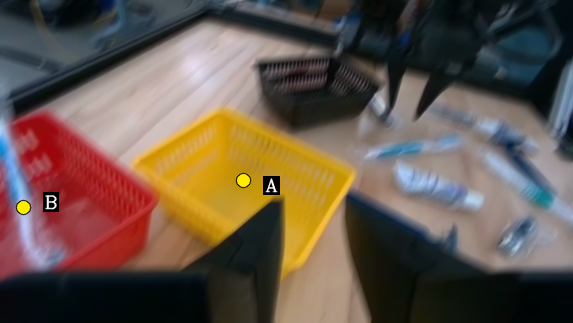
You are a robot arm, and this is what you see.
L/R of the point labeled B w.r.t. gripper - Left
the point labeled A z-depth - 30 cm
